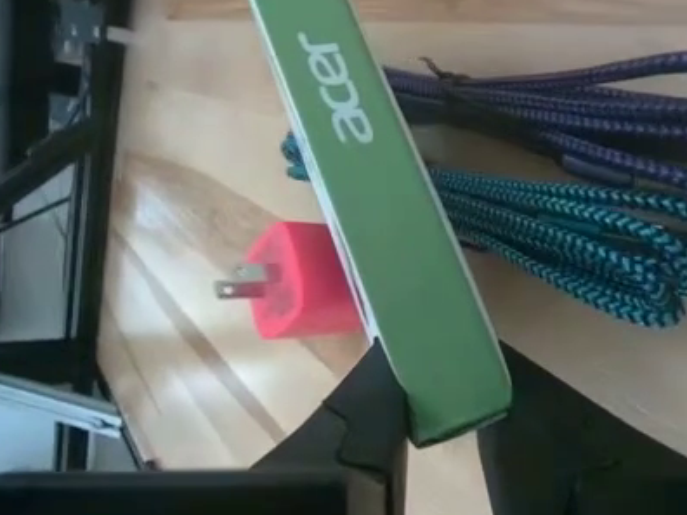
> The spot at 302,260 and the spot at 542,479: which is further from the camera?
spot at 302,260
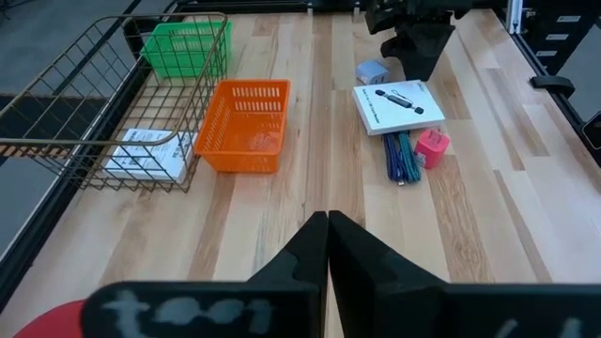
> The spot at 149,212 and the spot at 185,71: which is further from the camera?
spot at 185,71
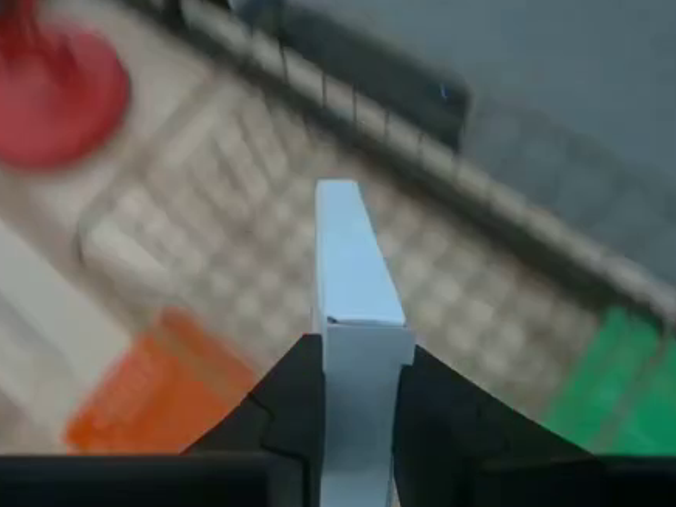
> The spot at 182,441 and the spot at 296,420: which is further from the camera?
spot at 182,441
